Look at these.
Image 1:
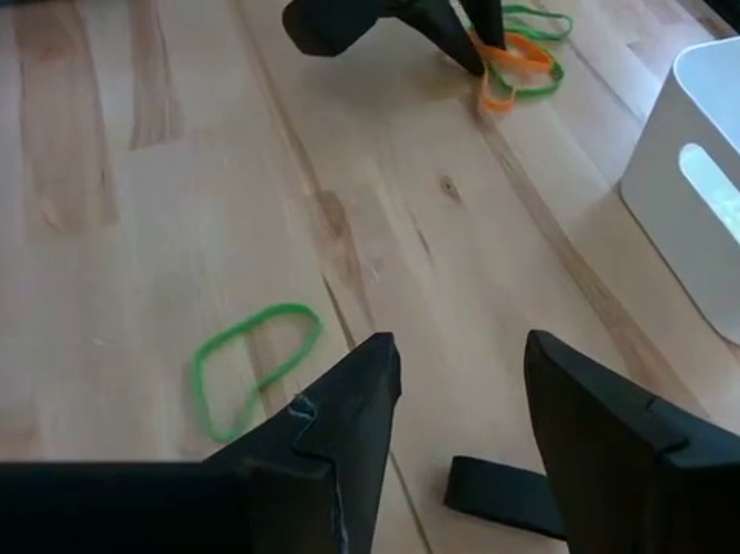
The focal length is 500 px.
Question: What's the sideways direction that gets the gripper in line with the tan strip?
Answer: left

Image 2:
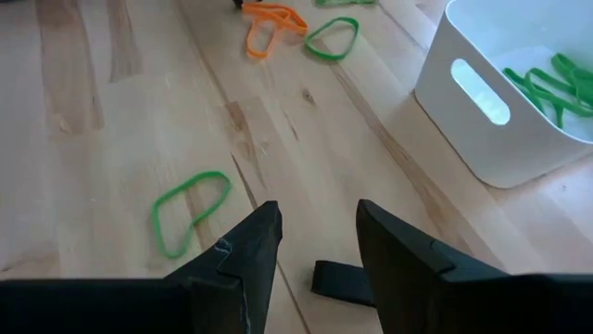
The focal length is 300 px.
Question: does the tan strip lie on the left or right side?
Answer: left

